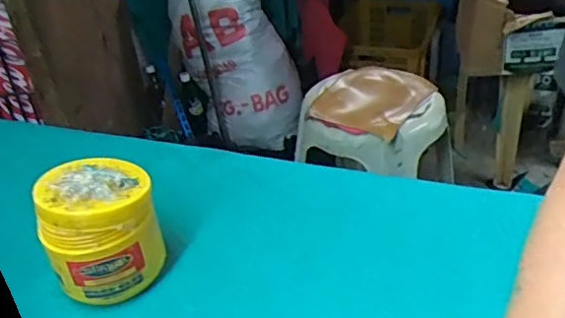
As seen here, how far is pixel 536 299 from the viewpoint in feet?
0.987

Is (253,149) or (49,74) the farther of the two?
(253,149)

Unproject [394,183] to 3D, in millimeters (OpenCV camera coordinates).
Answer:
(118, 26, 606)

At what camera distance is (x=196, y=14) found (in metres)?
1.885

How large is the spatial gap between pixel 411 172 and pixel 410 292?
590 millimetres

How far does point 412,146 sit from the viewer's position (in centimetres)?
106.1

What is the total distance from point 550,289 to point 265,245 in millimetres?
306

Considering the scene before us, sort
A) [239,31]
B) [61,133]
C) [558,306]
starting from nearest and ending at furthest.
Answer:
[558,306], [61,133], [239,31]

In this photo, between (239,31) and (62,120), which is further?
(239,31)

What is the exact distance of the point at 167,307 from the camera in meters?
0.497

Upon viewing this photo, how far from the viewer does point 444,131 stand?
1092 millimetres

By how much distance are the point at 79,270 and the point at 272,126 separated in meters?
1.459

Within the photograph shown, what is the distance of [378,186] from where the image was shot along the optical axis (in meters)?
0.607

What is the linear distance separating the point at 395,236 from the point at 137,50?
1729 millimetres

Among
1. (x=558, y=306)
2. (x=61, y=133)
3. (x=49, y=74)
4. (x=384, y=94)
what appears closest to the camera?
(x=558, y=306)

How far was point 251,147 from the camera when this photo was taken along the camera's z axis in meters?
1.914

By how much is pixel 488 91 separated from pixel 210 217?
5.440ft

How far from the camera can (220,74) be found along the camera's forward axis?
1.990 meters

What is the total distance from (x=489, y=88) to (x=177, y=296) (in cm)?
174.6

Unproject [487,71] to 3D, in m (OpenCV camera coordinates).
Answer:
(0.505, -0.216, 1.407)

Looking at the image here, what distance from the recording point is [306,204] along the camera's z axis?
0.597 meters

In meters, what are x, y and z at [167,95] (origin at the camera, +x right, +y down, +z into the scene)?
(-0.422, -0.232, 2.114)

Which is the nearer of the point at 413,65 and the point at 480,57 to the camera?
the point at 480,57
